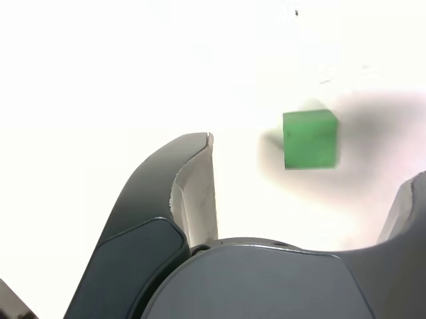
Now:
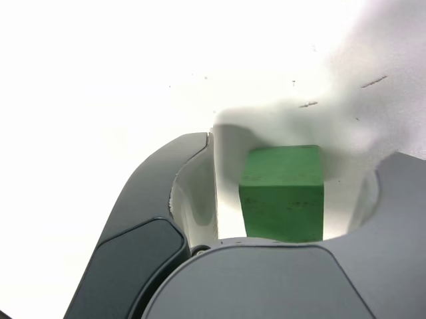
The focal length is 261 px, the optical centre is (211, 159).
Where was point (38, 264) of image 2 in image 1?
[80, 233]
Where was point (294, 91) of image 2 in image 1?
[312, 72]
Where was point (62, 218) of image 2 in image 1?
[120, 181]
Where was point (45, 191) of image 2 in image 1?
[113, 155]
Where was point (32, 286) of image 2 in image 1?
[64, 262]
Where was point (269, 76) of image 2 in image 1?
[297, 63]
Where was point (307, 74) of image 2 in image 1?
[320, 62]
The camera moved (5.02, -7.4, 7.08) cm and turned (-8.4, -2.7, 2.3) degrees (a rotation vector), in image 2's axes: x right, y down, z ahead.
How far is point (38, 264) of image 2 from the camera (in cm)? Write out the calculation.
Same point in image 1: (80, 233)
Lens distortion: small
With the camera's turn undone = (80, 233) rotated by (8.4, 2.7, -2.3) degrees = (101, 197)
Parallax in y = 197 - 264 = -67 px
Pixels from centre = 197 - 159 = 38 px
Depth = (focal length * move down - pixels from centre * move ahead) / parallax = (261 * (-7.4) - 38 * 7.08) / (-67) = (-1931.4 - 269.04) / (-67) = -2200.44 / (-67) = 32.8 cm
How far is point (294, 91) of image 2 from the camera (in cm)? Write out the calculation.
Same point in image 1: (312, 72)
Lens distortion: small
With the camera's turn undone = (312, 72) rotated by (8.4, 2.7, -2.3) degrees = (329, 20)
Parallax in y = 20 - 91 = -71 px
Pixels from centre = 20 - 159 = -139 px
Depth = (focal length * move down - pixels from centre * move ahead) / parallax = (261 * (-7.4) - (-139) * 7.08) / (-71) = (-1931.4 - (-984.12)) / (-71) = -947.28 / (-71) = 13.3 cm
